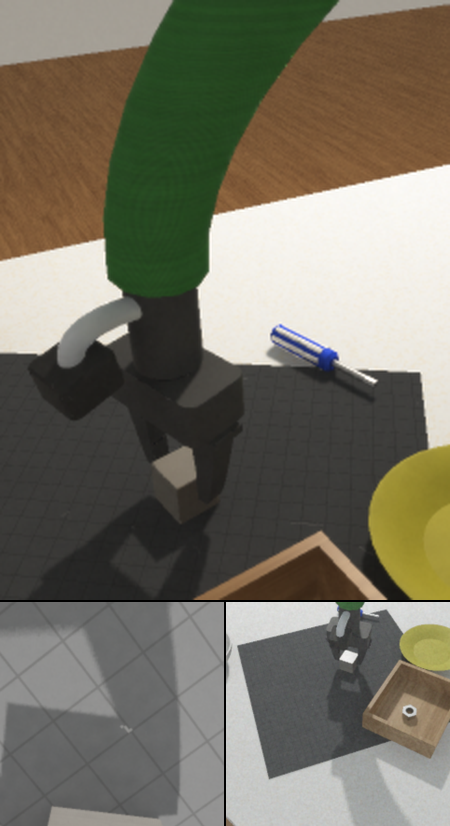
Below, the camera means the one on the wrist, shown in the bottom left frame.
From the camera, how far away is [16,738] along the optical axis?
0.13m

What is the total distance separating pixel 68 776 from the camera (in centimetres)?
13.0

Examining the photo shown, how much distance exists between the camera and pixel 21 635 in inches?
4.86

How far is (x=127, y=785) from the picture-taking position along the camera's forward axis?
0.429 feet
